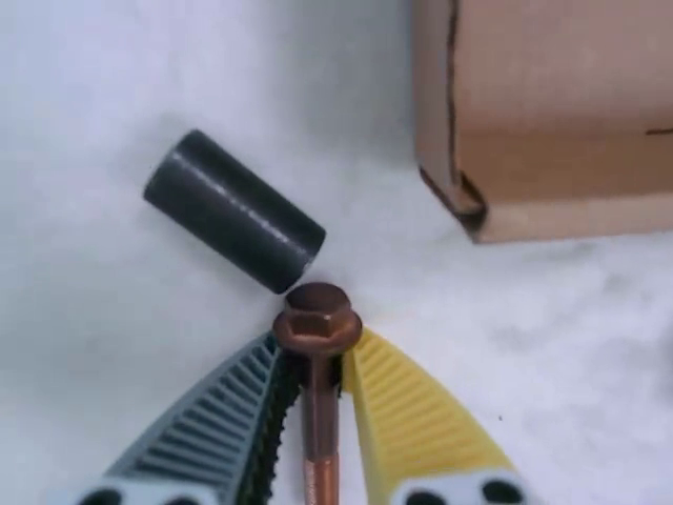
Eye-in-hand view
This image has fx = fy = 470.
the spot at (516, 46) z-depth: 0.102 metres
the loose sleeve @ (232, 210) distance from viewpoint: 0.101 metres
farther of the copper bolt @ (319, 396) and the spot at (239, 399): the copper bolt @ (319, 396)
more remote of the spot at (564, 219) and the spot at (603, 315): the spot at (603, 315)
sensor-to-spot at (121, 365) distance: 0.137 metres
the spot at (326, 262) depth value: 0.122 metres
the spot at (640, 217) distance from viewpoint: 0.073 metres
